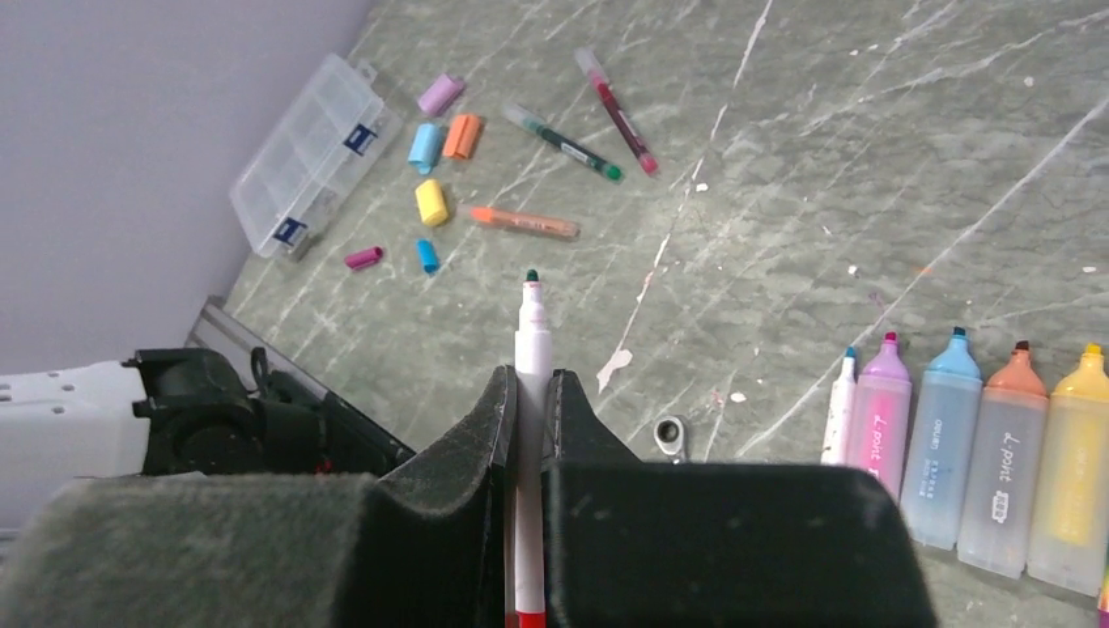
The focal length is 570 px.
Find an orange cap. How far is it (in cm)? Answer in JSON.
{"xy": [459, 143], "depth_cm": 49.9}
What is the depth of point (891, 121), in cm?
32.7
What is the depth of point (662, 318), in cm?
36.5
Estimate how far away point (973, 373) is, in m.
0.261
